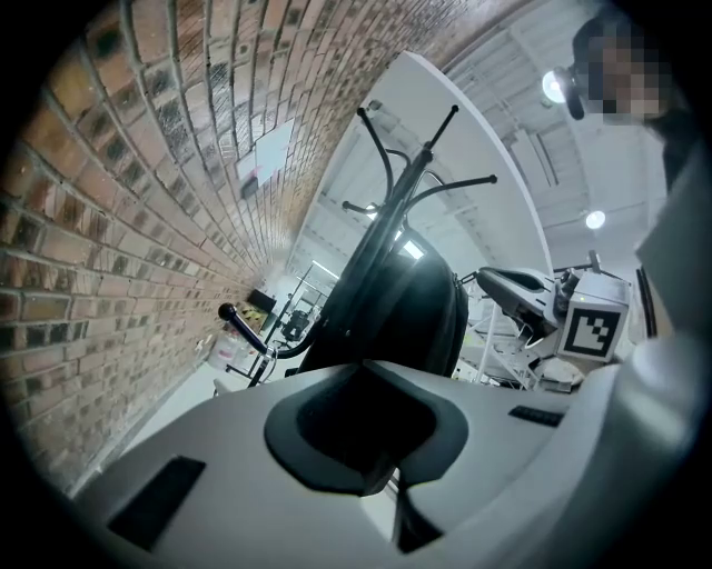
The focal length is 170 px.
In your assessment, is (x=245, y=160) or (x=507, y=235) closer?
(x=245, y=160)

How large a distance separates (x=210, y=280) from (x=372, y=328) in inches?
40.71

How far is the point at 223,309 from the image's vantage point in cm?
15.7

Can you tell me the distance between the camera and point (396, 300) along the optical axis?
22.5 cm

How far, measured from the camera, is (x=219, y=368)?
5.110ft

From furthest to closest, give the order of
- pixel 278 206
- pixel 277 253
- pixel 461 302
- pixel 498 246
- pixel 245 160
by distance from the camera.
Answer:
1. pixel 277 253
2. pixel 498 246
3. pixel 278 206
4. pixel 245 160
5. pixel 461 302

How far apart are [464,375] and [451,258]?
1.80m

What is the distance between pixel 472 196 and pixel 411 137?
0.84 m

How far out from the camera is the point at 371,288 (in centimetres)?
26.3

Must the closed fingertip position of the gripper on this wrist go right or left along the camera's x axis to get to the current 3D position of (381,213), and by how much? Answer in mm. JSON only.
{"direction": "right", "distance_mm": 36}

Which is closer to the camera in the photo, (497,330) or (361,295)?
(361,295)

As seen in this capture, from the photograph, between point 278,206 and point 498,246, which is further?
point 498,246

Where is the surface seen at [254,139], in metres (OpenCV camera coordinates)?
(-0.337, -0.471, 0.397)

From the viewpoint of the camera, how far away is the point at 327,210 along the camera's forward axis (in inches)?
102.92

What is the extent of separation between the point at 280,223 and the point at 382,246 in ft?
5.11

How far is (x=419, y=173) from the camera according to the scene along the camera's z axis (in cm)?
23.3

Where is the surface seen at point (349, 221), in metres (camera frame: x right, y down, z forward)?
(-0.122, -1.036, 2.746)

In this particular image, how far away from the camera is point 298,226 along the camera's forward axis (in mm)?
2496

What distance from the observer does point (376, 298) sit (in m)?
0.25

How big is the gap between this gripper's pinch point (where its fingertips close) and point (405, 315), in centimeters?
11.9

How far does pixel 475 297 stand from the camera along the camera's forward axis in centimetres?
141.5

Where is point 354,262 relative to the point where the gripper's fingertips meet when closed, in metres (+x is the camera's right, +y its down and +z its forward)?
(-0.012, -0.084, 0.151)

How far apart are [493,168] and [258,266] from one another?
249.8 centimetres

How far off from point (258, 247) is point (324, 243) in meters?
2.50

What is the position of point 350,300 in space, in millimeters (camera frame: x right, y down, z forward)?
(-9, 26, 243)

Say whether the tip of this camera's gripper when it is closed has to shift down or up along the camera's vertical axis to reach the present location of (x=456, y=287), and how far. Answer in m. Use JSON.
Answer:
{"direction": "up", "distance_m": 0.046}

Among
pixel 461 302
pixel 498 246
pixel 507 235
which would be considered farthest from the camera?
pixel 498 246
